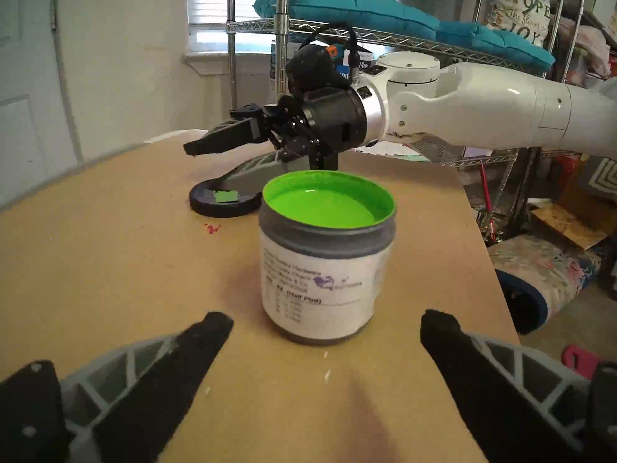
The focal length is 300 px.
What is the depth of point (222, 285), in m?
0.200
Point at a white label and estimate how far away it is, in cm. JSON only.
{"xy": [315, 297], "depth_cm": 14.6}
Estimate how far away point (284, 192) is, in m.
0.163
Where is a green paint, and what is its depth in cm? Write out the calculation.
Pixel: (329, 199)
Edges: (262, 194), (394, 203)
Apparent size = sqrt((394 - 262)**2 + (203 - 194)**2) = 132 px
Real size ~ 6.7 cm
Distance from the camera = focal length * real size / apparent size = 300 * 6.7 / 132 = 15.2 cm
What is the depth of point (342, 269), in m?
0.138
